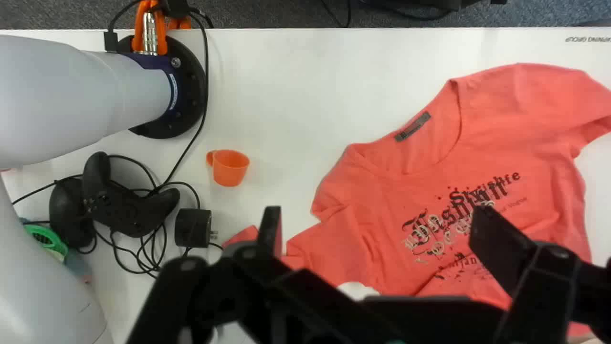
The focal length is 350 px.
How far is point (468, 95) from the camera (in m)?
0.543
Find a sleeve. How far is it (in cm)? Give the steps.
Position in the image: (542, 102)
Opposite edges: (531, 143), (542, 64)
Size in the image = sqrt((542 - 531)**2 + (143 - 64)**2) = 80 px
Real size ~ 12.0 cm
Distance from the camera = focal length * real size / size in the image = 350 * 12.0 / 80 = 52.5 cm
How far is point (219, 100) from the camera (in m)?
0.553
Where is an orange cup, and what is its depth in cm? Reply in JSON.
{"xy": [230, 163], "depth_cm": 56.5}
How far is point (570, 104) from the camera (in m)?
0.539
